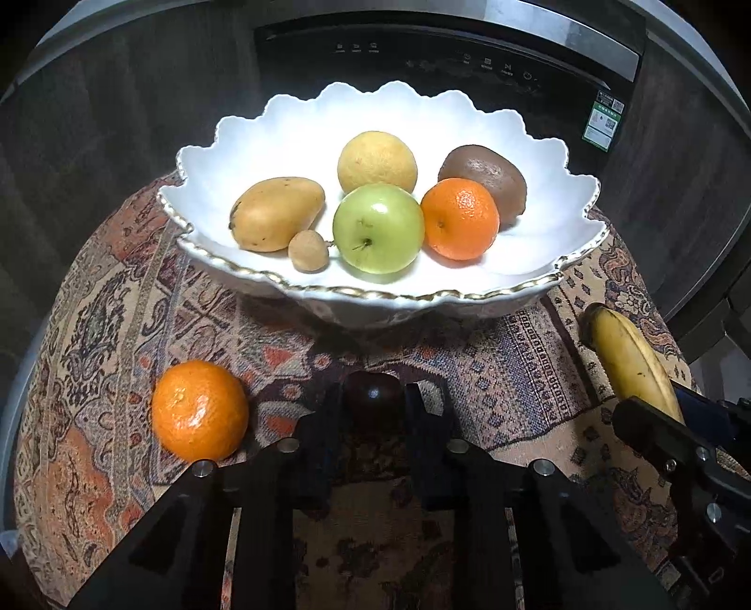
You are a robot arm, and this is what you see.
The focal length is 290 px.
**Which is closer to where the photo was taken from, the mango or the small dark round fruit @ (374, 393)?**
small dark round fruit

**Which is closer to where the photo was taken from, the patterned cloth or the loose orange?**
loose orange

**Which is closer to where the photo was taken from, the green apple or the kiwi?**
green apple

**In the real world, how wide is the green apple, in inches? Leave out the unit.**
1.8

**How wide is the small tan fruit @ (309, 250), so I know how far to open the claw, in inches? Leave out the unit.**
0.9

